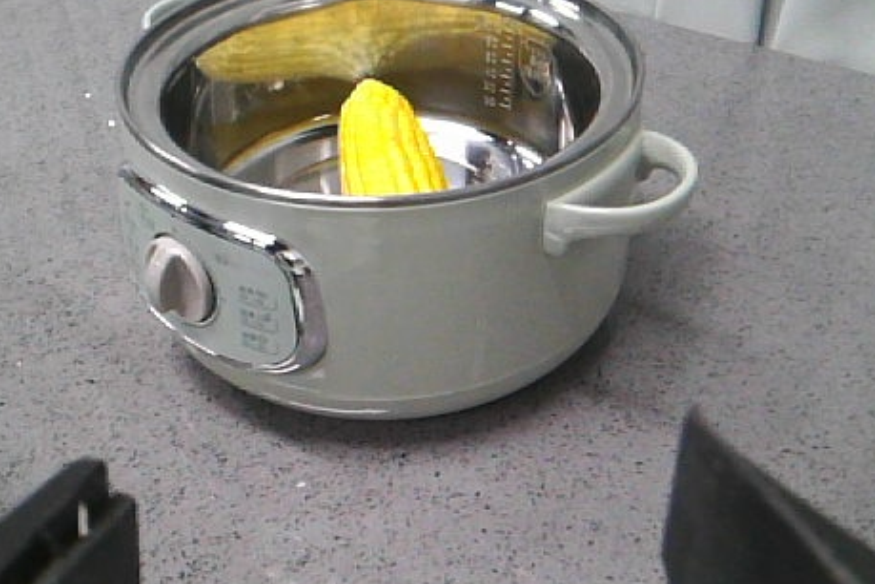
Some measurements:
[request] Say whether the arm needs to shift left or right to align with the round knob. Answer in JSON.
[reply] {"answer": "left"}
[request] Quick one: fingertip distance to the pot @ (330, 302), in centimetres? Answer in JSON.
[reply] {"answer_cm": 25.1}
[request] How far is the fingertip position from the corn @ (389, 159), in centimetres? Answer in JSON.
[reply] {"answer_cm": 33.1}
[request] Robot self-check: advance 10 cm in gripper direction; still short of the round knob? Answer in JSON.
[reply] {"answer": true}
